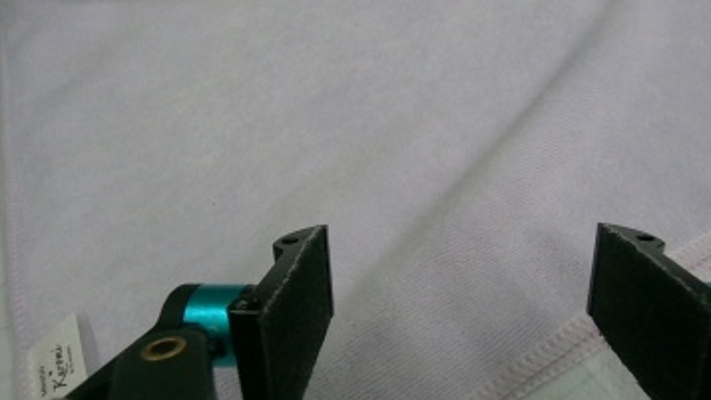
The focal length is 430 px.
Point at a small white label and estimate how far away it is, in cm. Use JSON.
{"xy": [56, 361], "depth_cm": 13.4}
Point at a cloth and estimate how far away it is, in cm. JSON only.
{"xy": [459, 128], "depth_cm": 18.2}
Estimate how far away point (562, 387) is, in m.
0.122
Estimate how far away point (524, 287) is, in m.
0.139
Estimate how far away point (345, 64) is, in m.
0.213
